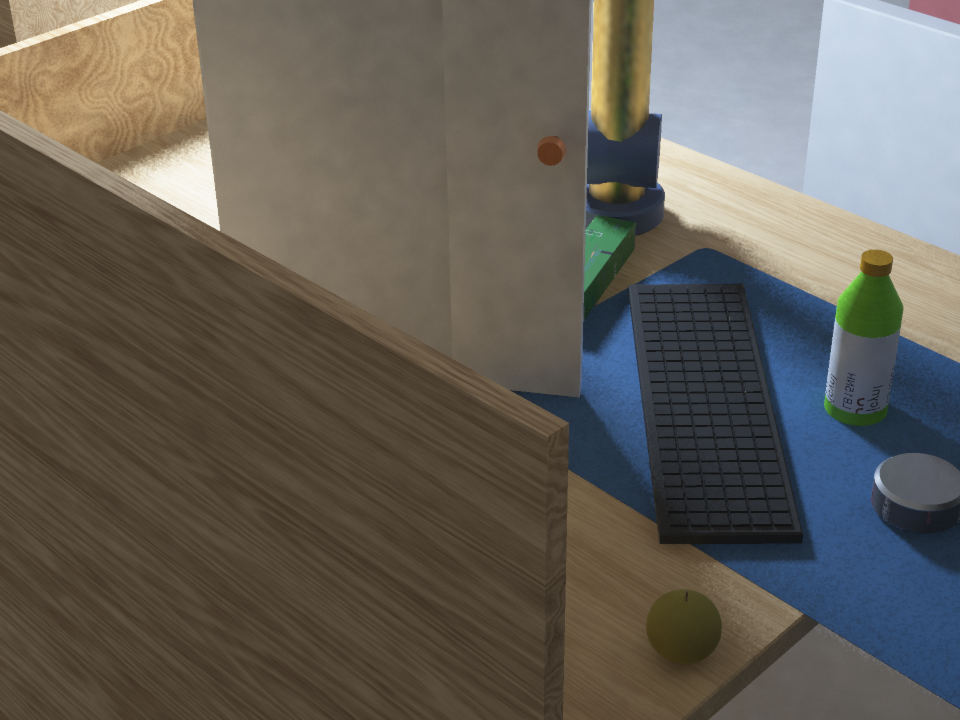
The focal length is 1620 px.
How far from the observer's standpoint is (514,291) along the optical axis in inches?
63.50

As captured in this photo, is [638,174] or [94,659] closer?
[94,659]

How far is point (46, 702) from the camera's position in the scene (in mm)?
1875

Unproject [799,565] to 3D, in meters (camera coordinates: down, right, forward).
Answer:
(0.185, 0.287, 1.456)

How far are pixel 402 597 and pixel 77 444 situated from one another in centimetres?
45.3

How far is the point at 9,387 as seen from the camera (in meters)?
1.554

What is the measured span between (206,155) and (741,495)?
95.9 cm

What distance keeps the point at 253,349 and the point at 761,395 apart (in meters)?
0.644

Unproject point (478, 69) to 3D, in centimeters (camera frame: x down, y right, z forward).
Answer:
(-26.7, -0.1, 148.6)

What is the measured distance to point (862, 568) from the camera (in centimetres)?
145.1

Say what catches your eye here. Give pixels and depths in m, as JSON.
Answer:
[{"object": "bottle", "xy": [864, 344], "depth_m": 1.573}, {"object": "keyboard", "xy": [709, 418], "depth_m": 1.613}]

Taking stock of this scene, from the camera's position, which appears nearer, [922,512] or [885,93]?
[922,512]

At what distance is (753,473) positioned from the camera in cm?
154.1

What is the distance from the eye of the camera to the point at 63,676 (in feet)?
5.884

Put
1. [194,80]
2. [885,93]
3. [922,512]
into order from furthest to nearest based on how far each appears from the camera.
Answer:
[885,93] → [194,80] → [922,512]

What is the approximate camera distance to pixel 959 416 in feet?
5.373

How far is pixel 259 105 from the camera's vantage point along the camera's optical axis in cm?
152.3

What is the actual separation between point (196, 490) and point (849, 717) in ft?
3.853
